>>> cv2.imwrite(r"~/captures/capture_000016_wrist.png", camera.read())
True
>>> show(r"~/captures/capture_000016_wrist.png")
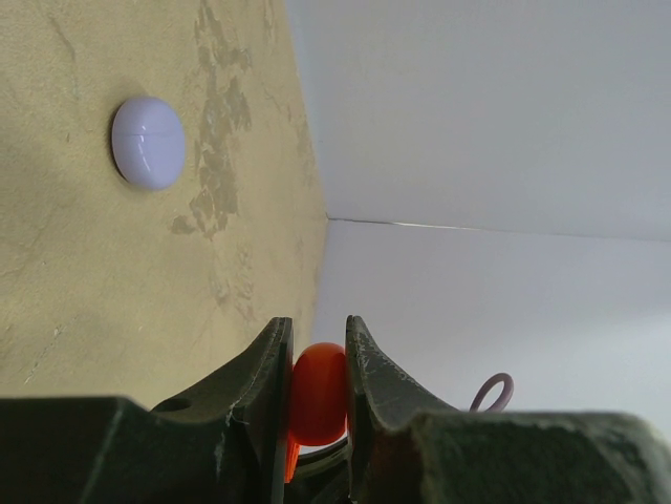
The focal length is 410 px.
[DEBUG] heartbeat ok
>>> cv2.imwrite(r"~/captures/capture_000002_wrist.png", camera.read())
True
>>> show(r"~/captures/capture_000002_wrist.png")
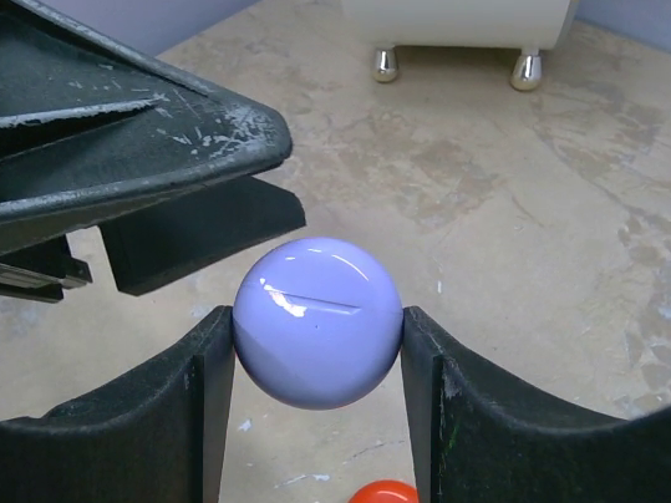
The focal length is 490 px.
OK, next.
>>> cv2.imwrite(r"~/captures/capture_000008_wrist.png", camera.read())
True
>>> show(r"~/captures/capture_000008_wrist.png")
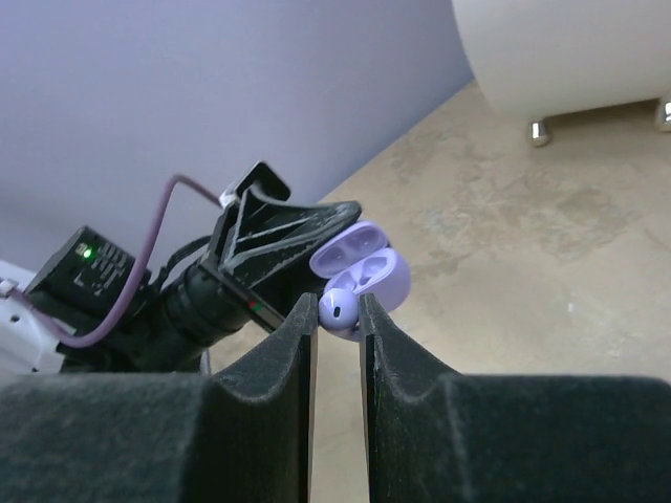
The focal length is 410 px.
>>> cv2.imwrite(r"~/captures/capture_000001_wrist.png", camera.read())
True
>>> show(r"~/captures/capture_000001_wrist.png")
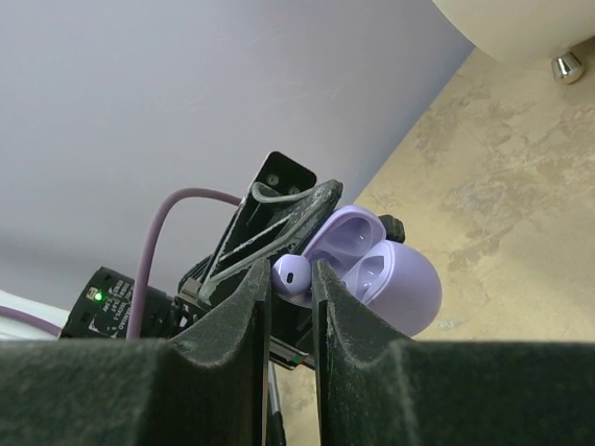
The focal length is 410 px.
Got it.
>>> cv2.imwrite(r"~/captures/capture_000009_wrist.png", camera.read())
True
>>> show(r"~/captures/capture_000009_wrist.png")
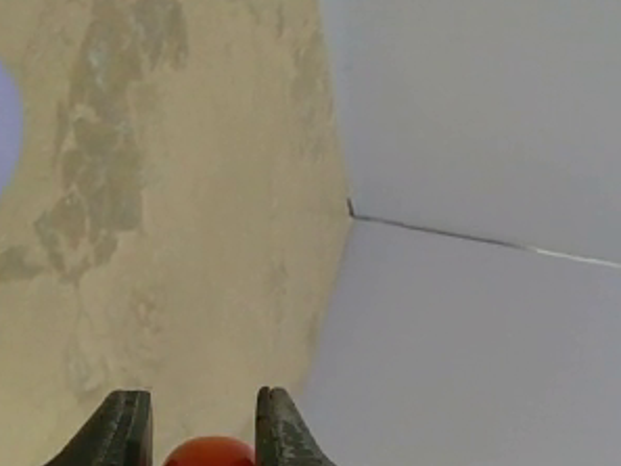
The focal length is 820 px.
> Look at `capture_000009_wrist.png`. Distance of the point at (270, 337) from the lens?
About 26.5 inches.
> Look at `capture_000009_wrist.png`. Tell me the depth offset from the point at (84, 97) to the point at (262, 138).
The gap is 9.3 inches.
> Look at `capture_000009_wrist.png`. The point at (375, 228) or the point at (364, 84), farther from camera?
The point at (375, 228) is farther.
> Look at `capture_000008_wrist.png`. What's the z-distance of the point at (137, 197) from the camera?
Maybe 25.2 inches.
